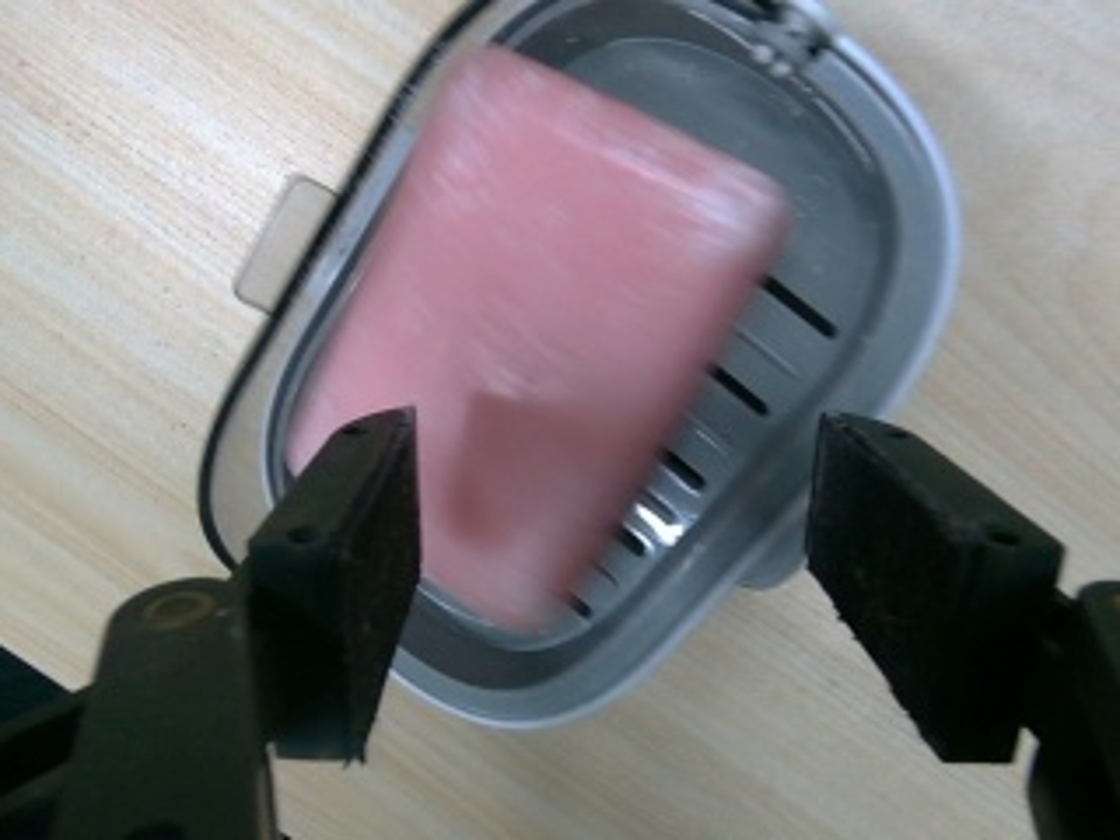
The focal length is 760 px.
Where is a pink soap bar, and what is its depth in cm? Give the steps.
Pixel: (575, 239)
Edge pixels: (364, 265), (680, 423)
Size in pixels = √((680 - 364)² + (423 - 265)²) = 353 px
Physical size ≈ 6.1 cm
Depth = focal length · physical size / size in pixels = 760 · 6.1 / 353 = 13.1 cm
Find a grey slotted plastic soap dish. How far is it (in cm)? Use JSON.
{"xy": [715, 78], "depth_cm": 11.7}
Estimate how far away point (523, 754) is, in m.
0.203
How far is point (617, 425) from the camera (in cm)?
12.6
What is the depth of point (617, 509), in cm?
13.0
